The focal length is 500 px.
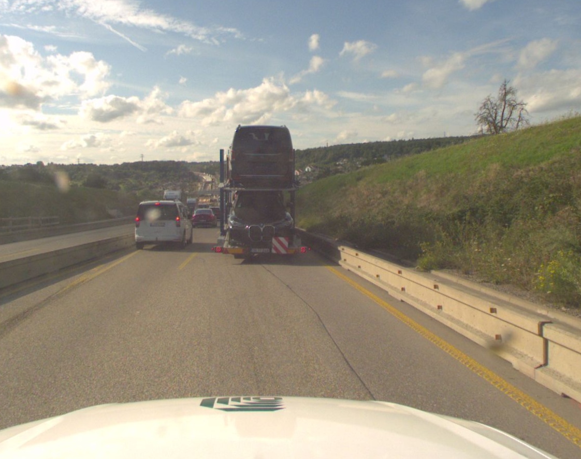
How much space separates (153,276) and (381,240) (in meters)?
9.05

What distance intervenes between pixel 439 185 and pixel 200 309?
23241 mm

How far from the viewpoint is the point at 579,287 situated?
6998mm

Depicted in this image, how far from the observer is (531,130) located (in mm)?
31014

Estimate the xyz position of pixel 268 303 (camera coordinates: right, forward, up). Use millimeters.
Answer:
(-405, 8020, -1140)

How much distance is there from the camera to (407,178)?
36590mm

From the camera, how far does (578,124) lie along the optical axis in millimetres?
26449

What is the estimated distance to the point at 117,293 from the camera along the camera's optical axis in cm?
874

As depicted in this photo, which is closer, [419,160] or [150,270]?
[150,270]

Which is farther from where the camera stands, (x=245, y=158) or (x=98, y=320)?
(x=245, y=158)

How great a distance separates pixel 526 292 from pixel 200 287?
5.53 m

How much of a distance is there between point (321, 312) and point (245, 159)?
742 centimetres

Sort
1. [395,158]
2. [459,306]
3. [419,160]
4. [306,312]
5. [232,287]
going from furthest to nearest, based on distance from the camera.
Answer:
[395,158] → [419,160] → [232,287] → [306,312] → [459,306]

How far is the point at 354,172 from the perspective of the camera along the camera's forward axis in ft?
221

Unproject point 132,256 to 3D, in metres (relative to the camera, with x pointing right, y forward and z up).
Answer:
(-5.18, 15.82, -0.85)

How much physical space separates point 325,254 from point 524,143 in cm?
1873

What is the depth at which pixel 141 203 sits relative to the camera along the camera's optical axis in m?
17.4

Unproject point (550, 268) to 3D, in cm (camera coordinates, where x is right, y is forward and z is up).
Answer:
(359, 759, -53)

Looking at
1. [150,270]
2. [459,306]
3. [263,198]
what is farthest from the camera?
[263,198]

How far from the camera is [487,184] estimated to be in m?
21.7

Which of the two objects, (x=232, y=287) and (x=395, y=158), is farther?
(x=395, y=158)

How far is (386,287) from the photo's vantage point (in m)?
9.10

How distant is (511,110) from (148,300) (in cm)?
7891
